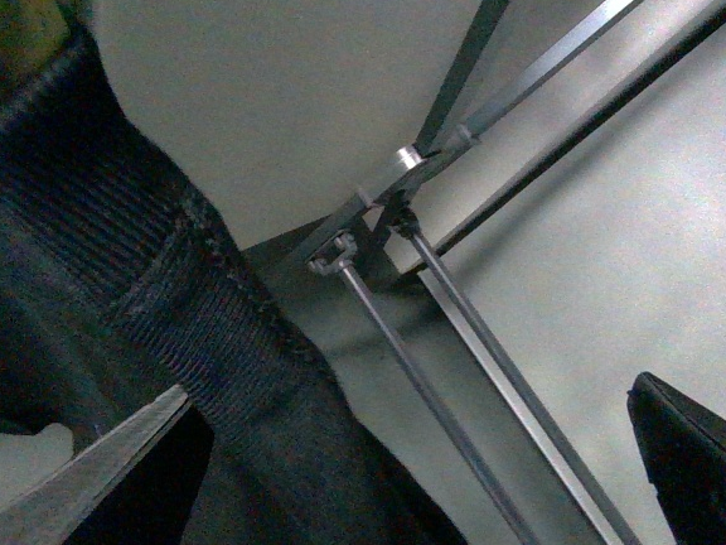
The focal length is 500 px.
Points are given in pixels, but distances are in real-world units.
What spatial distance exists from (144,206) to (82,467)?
0.037 metres

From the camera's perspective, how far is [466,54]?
510 mm

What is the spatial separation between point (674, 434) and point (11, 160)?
0.355 ft

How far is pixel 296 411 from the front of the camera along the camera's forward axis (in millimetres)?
82

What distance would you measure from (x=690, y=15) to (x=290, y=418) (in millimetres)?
1008

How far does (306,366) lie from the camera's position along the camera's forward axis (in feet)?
0.273

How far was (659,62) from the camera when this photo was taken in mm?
886

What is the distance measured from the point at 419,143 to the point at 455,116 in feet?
0.315

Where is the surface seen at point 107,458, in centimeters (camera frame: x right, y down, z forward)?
(-3.5, 2.6, 6.9)

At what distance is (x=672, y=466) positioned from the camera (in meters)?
0.085

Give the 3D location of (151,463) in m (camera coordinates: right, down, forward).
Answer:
(-0.030, 0.028, 0.072)

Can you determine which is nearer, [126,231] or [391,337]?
[126,231]

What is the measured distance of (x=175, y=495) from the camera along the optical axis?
3.10 inches

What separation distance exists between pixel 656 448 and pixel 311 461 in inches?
2.47

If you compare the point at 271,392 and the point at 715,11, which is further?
the point at 715,11

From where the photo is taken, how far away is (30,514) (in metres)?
0.061

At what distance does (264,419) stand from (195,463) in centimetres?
1.5

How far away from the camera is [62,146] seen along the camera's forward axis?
0.222ft

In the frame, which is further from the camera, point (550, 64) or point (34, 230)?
point (550, 64)

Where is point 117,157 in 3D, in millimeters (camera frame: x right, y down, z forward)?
(-34, -16, 71)

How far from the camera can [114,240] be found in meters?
0.070
